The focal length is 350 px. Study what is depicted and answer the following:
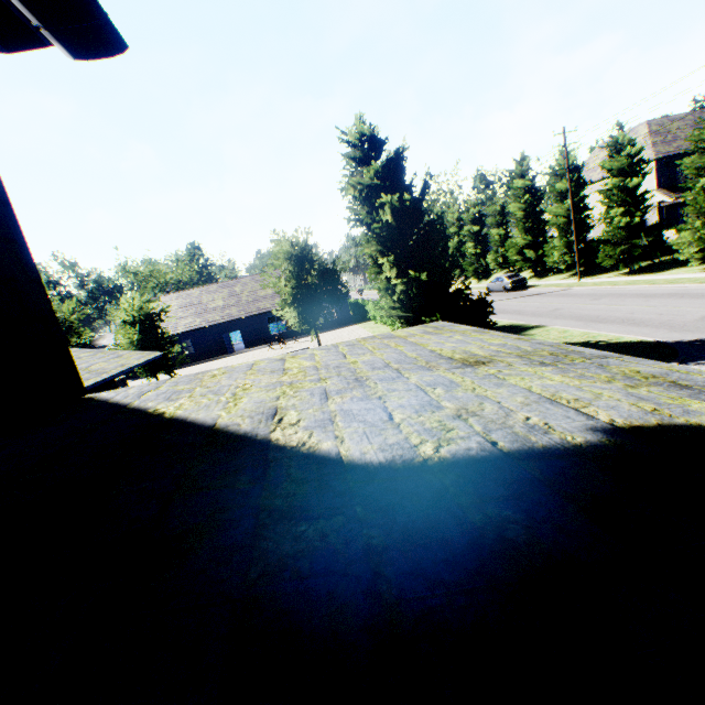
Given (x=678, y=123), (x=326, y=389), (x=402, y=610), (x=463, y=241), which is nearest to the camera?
(x=402, y=610)

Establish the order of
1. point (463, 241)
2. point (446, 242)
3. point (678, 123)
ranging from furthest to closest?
point (463, 241) > point (678, 123) > point (446, 242)

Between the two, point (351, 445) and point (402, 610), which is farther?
point (351, 445)

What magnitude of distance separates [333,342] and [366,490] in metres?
27.8

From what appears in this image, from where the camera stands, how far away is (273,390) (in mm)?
2910

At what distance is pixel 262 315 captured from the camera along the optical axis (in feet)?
124

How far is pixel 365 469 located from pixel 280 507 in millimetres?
414

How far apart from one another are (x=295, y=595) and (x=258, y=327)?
126ft

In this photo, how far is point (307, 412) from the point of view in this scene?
2.34 meters

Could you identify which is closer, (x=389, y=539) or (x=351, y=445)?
(x=389, y=539)

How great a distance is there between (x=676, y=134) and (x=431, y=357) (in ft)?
147

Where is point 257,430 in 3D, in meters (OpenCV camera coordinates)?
(-0.56, 0.45, 2.06)

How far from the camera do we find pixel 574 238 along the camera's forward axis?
94.0 feet

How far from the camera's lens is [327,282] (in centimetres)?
1938

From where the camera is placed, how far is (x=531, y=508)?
1246 mm

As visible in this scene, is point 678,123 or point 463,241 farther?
point 463,241

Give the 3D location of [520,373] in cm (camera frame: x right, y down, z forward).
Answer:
(151, 19, 317)

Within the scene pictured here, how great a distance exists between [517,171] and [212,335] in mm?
35654

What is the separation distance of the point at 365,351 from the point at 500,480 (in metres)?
3.29

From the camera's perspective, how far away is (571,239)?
31.2m

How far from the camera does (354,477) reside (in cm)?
150

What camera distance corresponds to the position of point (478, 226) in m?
46.4

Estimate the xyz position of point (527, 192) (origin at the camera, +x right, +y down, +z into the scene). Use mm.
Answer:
(17878, -16411, 36094)
